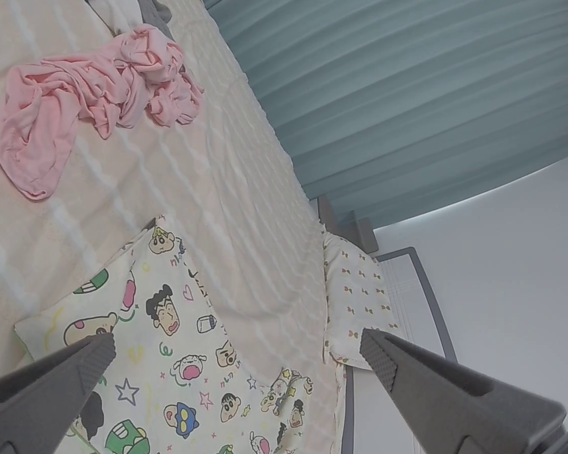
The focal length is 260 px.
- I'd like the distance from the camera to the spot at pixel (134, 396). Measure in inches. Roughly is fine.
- Approx. 8 inches.
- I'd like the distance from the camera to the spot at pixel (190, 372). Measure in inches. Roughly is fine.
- Approx. 12 inches.
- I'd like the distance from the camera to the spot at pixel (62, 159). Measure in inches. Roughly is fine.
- Approx. 8 inches.
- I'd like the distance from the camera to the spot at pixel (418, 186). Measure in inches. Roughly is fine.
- Approx. 64 inches.
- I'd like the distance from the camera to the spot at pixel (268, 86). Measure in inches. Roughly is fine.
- Approx. 51 inches.
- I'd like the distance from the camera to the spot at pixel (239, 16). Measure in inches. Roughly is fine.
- Approx. 42 inches.
